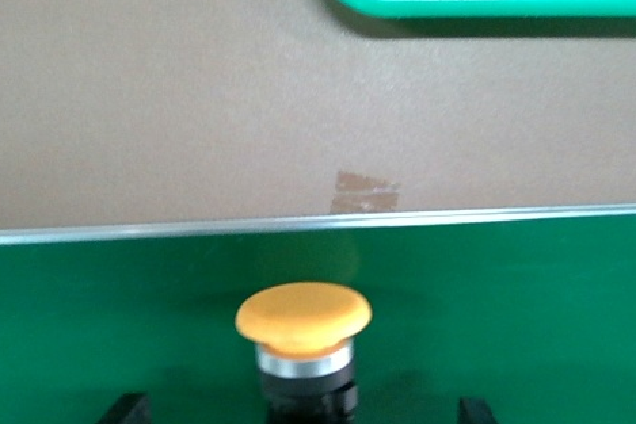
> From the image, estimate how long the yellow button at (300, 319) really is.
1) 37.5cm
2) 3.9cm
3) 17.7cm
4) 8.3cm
2
